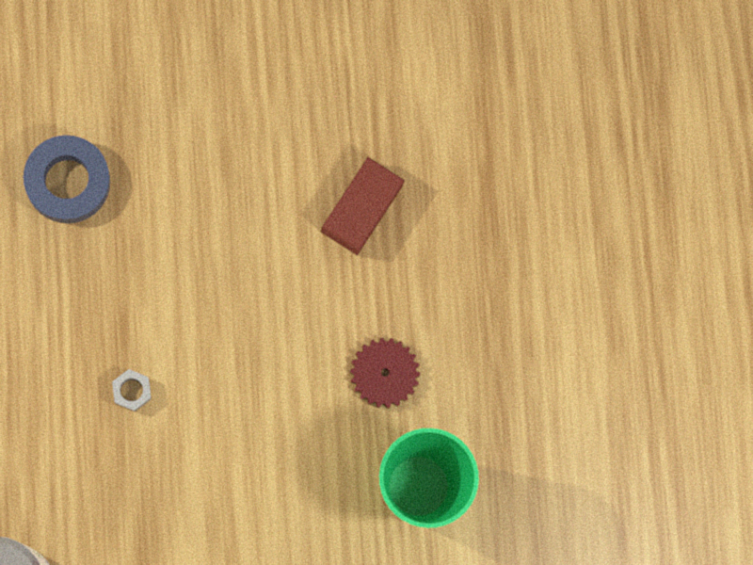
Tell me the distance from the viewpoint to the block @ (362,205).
The depth is 1.69m.
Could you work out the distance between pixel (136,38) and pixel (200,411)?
Straight line: 0.28m.
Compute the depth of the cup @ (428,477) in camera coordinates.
The camera is 1.69m from the cup @ (428,477).
